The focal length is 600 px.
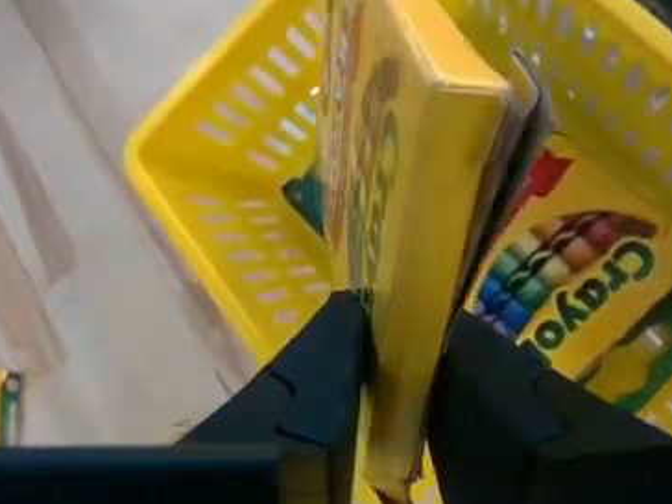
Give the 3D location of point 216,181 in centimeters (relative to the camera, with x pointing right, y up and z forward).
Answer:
(-3.5, 2.1, 17.9)

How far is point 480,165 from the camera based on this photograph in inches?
2.62

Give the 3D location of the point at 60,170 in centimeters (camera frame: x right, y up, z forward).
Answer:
(-19.1, 5.7, 41.7)

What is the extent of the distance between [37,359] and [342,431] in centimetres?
40.8

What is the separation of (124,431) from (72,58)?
0.26 meters

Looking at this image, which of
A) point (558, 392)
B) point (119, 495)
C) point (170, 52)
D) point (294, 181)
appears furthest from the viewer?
point (170, 52)

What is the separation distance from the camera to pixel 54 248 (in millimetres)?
414

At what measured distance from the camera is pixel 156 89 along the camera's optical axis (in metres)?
0.39

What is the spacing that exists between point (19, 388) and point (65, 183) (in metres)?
0.14

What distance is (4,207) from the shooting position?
0.43 meters

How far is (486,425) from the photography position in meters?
0.07

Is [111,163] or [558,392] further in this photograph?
[111,163]

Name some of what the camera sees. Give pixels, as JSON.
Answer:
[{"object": "held crayon box", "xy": [399, 172]}]

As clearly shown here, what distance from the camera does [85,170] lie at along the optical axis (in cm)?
41.0

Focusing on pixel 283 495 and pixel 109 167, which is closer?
pixel 283 495

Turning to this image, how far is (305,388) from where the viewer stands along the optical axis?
71 millimetres

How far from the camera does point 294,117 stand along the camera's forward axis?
0.18 metres

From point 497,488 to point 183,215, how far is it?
118mm
